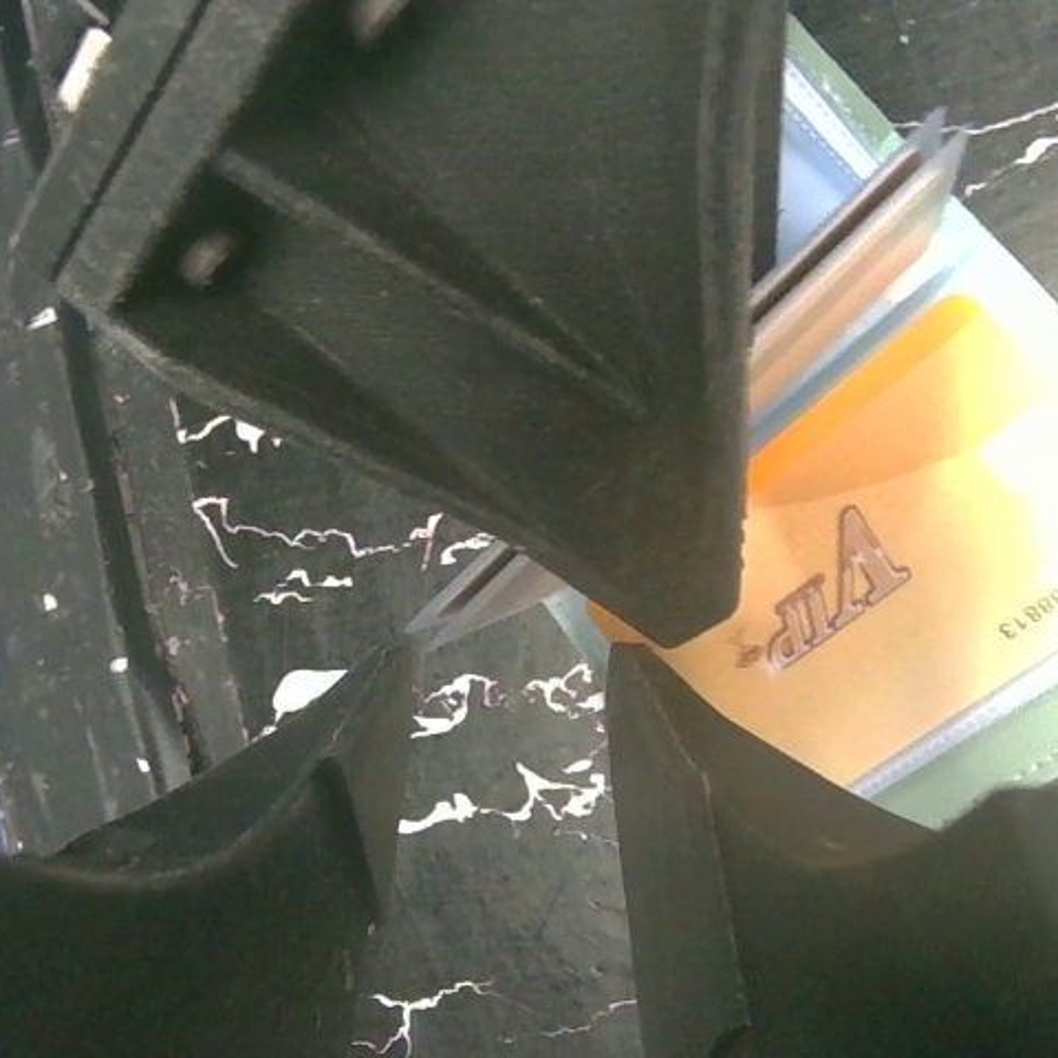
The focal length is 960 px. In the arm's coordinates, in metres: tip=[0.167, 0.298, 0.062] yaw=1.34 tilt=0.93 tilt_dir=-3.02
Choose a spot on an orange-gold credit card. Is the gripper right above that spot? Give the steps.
Orange-gold credit card: pixel (981, 519)
Spot straight below the gripper: (578, 621)
Gap right in the picture ≈ 0.073 m
Gap up in the picture ≈ 0.021 m
Picture right, in the arm's axes = (cos(yaw), sin(yaw)) = (cos(1.34), sin(1.34)) = (0.229, 0.973)
Picture up, in the arm's axes = (-sin(yaw), cos(yaw)) = (-0.973, 0.229)
Move = gap right × picture right + gap up × picture up = 0.073 × (0.229, 0.973) + 0.021 × (-0.973, 0.229) = (-0.004, 0.076) m
Target = tip + move = (0.167, 0.298) + (-0.004, 0.076) = (0.163, 0.374) m
Length of the move = √((-0.004)² + 0.076²) = 0.076 m
Lined up (within 0.02 m)? 0.076 ≥ 0.02, so no
